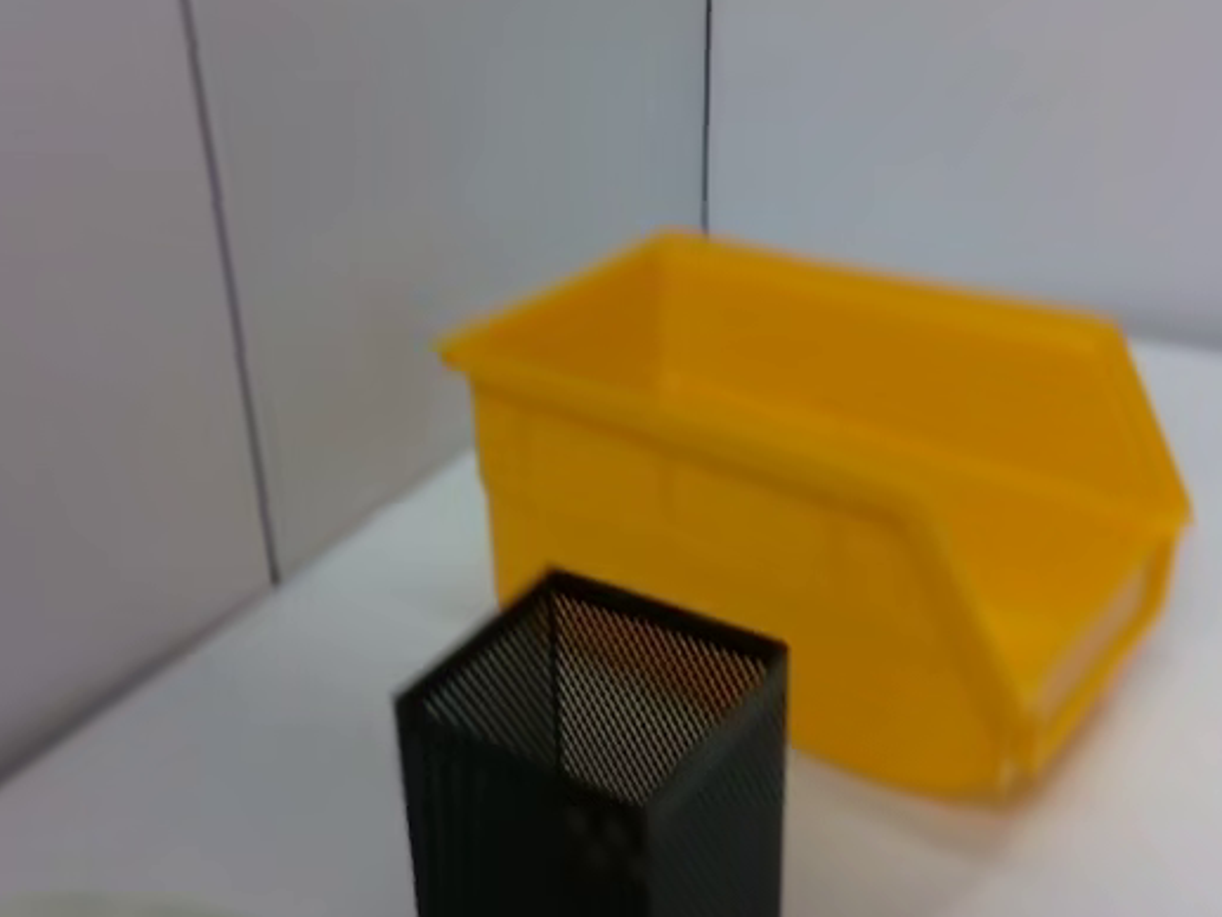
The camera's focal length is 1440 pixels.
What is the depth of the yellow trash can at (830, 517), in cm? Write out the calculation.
Physical size ≈ 23.9 cm
Edges: (478, 446), (1166, 586)
Apparent size = √((1166 − 478)² + (586 − 446)²) = 702 px
Distance from the camera = focal length × physical size ÷ apparent size = 1440 × 23.9 ÷ 702 = 49.0 cm
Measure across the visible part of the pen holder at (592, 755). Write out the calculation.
Physical size ≈ 9.5 cm
Edges: (407, 802), (783, 802)
Apparent size = 783 − 407 = 376 px
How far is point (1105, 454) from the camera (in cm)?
49.9
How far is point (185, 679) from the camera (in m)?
0.546
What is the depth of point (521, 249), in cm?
70.6
